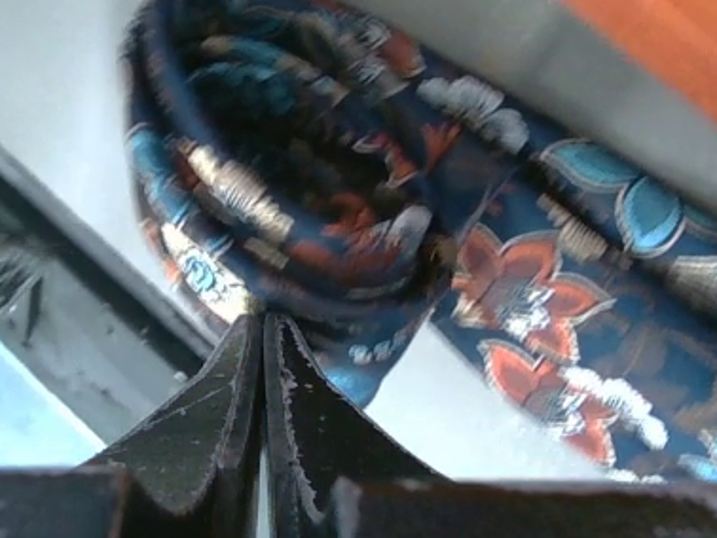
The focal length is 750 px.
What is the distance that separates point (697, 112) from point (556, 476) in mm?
115

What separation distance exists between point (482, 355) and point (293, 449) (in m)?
0.106

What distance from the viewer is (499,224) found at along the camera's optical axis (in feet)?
0.505

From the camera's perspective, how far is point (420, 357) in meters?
0.215

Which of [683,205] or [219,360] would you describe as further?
[683,205]

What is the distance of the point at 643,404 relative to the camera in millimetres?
159

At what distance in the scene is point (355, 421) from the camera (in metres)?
0.093

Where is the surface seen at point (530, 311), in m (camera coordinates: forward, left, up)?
(0.162, -0.036, -0.009)

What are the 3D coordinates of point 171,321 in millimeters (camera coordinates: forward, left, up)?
(308, 79, -22)

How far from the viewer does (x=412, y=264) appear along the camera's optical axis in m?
0.135

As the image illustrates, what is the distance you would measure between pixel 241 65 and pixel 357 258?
48 mm

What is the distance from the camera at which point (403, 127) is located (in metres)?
0.154

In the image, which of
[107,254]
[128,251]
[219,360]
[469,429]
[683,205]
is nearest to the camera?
[219,360]

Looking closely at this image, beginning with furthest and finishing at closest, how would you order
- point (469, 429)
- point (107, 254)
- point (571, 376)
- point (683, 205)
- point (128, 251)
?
point (107, 254) → point (128, 251) → point (469, 429) → point (571, 376) → point (683, 205)

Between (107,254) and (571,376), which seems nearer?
(571,376)

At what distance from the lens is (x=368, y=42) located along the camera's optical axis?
15.4cm

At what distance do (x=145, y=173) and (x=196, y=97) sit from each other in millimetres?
17

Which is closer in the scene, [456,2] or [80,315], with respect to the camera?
[456,2]

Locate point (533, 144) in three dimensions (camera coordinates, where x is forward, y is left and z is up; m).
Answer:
(0.148, -0.034, 0.024)

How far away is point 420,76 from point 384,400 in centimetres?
11.7

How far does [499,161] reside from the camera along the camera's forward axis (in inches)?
5.97

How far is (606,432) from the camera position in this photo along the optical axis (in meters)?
0.172

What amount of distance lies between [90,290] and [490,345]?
7.64 inches
